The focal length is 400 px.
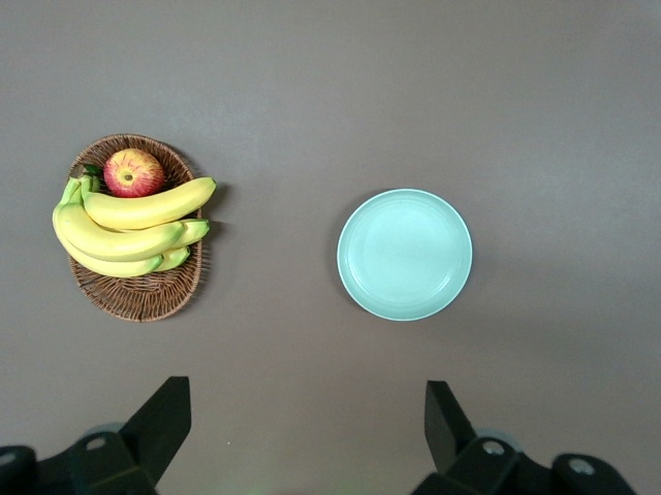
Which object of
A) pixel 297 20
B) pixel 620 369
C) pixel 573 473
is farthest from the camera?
pixel 620 369

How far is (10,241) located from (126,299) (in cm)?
20.7

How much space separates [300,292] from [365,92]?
31.5 centimetres

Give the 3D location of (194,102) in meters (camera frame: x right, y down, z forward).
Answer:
(-0.205, -0.220, 0.586)

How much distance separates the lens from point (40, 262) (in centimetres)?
63.1

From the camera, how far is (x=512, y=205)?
1.965ft

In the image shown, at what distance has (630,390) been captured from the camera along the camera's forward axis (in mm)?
640

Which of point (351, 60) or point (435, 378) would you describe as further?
point (435, 378)

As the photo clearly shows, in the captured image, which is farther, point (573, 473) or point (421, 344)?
point (421, 344)

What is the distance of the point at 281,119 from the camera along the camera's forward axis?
58.7 centimetres

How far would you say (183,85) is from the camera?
58.2 centimetres

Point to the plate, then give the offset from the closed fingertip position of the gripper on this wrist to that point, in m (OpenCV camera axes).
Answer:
[403,254], offset (0.116, -0.059, 0.447)

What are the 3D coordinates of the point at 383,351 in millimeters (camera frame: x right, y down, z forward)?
(80, 159, 641)

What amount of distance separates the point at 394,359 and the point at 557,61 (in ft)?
1.649

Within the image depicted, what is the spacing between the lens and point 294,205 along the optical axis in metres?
0.608

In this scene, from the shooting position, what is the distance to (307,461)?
0.678m

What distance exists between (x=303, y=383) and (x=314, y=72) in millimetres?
481

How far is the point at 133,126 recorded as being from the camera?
23.35 inches
